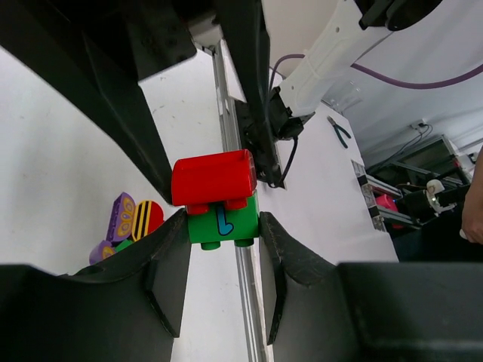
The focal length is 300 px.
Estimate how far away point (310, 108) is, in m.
0.505
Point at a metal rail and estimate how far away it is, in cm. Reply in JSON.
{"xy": [253, 332], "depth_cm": 43.5}
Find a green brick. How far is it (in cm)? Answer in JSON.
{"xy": [204, 229], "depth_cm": 13.3}
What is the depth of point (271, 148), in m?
0.143
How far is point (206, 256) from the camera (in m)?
0.440
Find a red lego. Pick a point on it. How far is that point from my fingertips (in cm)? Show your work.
Where the fingertips would meet: pixel (225, 217), depth ≈ 14.9 cm
Red lego: pixel (205, 180), depth ≈ 11.9 cm
Ahead = object depth − fingertip depth = 11.9 − 14.9 = -3.0 cm
Right of the fingertips ≈ -0.7 cm
Down from the fingertips ≈ -1.8 cm
Distance = √(ahead² + right² + down²) = √((-3.0)² + (-0.7)² + (-1.8)²) = 3.6 cm
